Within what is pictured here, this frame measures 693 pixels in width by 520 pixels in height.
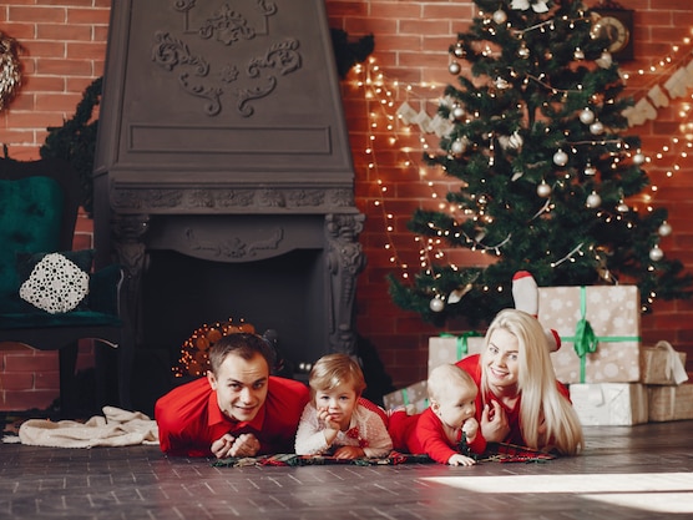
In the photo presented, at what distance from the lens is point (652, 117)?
21.4 ft

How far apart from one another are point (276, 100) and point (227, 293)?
105 cm

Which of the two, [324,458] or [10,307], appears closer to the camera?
[324,458]

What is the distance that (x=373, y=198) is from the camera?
6315 millimetres

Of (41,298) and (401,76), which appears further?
(401,76)

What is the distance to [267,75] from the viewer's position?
18.7ft

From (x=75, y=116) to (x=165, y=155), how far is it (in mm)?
738

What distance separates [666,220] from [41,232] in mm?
3135

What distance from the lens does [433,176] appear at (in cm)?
639

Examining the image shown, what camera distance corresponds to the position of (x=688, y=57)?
21.7ft

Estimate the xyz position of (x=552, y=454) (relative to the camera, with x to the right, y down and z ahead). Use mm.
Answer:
(703, 662, 3935)

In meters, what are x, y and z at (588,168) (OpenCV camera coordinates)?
(1.15, -0.43, 5.50)

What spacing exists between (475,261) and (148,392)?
79.7 inches

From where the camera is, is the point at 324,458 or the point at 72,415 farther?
the point at 72,415

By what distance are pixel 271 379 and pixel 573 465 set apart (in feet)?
3.47

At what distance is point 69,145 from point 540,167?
93.9 inches

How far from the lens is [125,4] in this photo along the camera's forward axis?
5.67m

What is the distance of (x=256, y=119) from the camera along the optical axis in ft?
18.5

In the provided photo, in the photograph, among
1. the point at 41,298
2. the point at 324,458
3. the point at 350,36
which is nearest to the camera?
the point at 324,458

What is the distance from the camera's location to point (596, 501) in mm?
2864

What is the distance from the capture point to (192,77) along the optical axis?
5.63 m

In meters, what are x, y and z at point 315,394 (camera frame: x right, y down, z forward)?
(-0.10, 0.44, 3.76)

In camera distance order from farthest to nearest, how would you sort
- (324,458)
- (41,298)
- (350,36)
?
(350,36) → (41,298) → (324,458)
